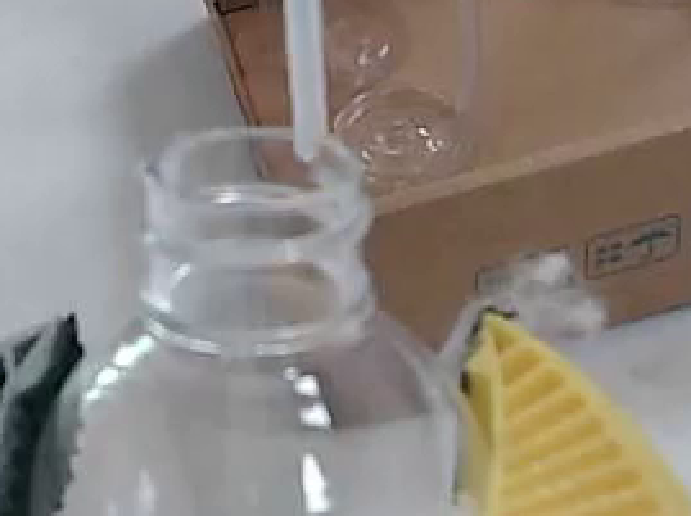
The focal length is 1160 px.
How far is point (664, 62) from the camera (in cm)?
29.6
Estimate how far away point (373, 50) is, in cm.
27.2
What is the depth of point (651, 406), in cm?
22.7
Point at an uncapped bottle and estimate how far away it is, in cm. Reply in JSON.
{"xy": [242, 509], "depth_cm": 11.5}
